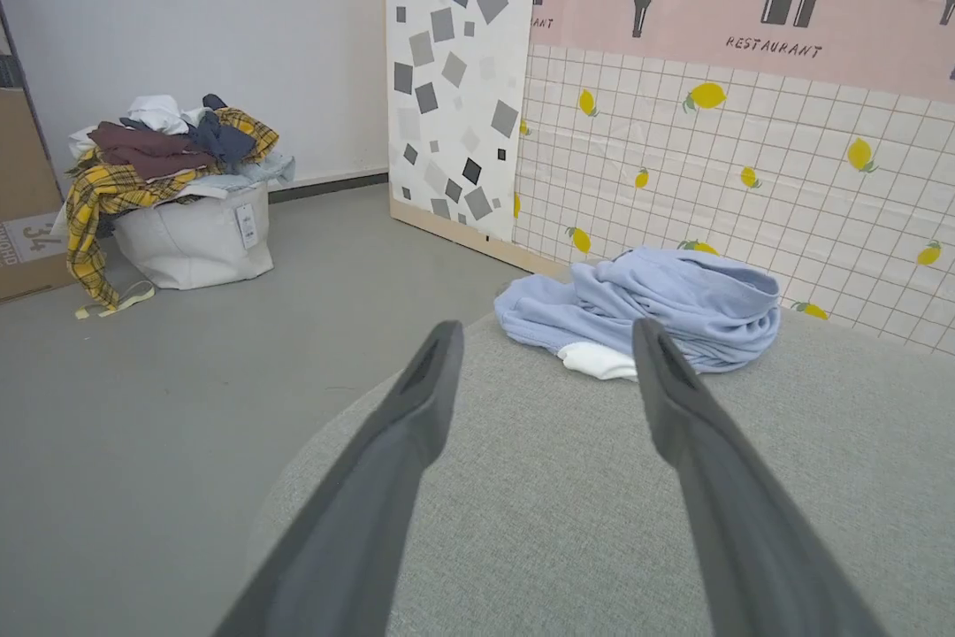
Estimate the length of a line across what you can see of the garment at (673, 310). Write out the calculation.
Real span: about 23.5 cm
Edge pixels: (502, 328), (780, 300)
Span in the image = sqrt((780 - 502)^2 + (328 - 300)^2) = 279 px
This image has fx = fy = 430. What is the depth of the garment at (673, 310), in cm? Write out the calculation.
Distance = focal length * real span / span in the image = 430 * 23.5 / 279 = 36.2 cm
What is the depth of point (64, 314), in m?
1.00
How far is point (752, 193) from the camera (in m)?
0.94
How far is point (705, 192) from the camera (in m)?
0.99
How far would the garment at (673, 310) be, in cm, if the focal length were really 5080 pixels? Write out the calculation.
Distance = focal length * real span / span in the image = 5080 * 23.5 / 279 = 427.9 cm
